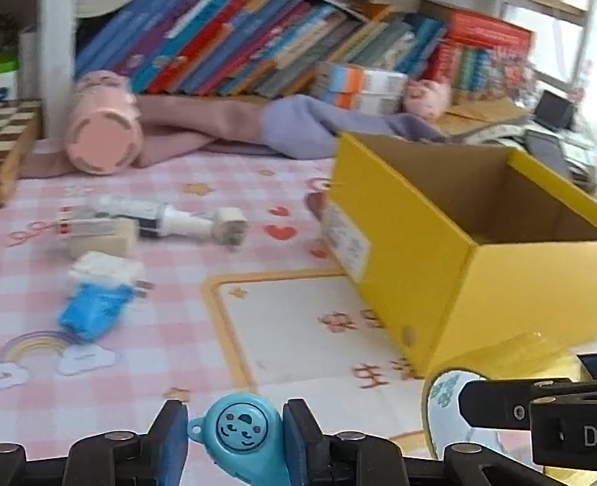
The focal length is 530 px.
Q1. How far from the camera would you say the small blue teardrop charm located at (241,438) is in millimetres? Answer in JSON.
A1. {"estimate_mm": 122}

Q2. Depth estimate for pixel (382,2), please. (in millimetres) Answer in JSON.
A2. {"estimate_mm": 917}

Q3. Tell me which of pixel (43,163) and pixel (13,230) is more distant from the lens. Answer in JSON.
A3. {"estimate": "pixel (43,163)"}

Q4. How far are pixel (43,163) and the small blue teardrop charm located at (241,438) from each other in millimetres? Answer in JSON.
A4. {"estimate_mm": 590}

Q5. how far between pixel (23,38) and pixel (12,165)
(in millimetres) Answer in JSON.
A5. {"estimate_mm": 278}

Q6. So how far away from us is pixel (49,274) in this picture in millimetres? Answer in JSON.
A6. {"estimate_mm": 432}

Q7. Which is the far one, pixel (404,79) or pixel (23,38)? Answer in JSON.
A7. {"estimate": "pixel (404,79)"}

